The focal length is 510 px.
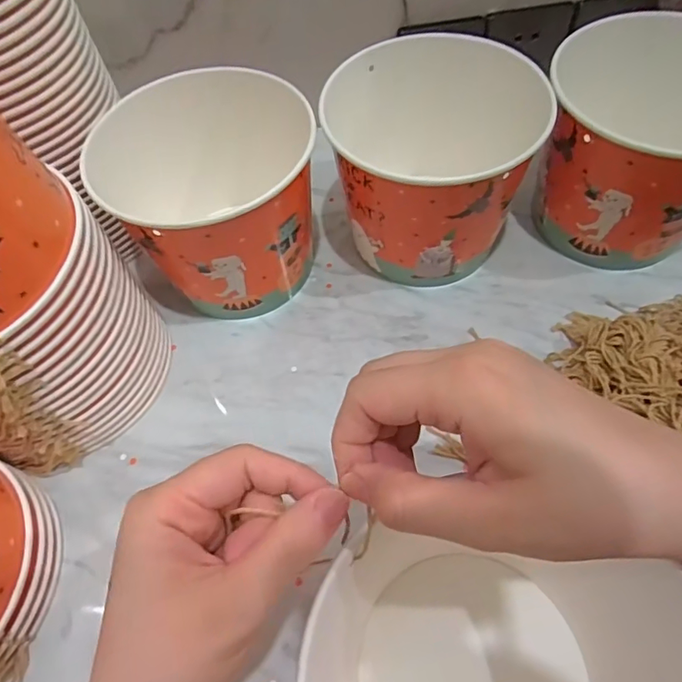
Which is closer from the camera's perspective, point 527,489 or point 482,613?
point 527,489

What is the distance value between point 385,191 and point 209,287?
0.502 ft

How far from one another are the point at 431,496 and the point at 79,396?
265mm

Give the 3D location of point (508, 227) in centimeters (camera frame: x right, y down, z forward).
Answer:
(15.5, -10.5, 47.3)

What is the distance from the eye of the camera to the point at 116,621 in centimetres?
19.4

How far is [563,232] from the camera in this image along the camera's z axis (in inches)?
17.11

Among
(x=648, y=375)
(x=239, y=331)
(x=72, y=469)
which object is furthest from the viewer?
(x=239, y=331)

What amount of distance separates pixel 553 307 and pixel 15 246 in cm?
38.4

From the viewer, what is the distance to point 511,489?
0.170m

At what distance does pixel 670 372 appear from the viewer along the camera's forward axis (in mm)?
332

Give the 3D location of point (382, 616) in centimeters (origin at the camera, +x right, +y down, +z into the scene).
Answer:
(2.5, 16.7, 31.0)

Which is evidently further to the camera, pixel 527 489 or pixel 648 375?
pixel 648 375

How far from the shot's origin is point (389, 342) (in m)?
0.421

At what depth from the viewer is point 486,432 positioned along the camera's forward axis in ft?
0.558

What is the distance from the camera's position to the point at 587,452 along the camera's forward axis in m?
0.166

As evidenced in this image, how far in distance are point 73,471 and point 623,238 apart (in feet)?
1.502

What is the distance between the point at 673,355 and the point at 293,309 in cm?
28.5

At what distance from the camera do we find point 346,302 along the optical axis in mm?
444

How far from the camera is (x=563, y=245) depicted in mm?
446

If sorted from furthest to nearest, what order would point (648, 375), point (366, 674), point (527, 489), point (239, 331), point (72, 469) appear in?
1. point (239, 331)
2. point (72, 469)
3. point (648, 375)
4. point (366, 674)
5. point (527, 489)

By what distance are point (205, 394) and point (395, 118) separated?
28.5 centimetres

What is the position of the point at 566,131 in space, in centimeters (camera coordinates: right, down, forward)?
(16.3, -15.2, 37.0)

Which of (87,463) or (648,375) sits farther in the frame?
(87,463)
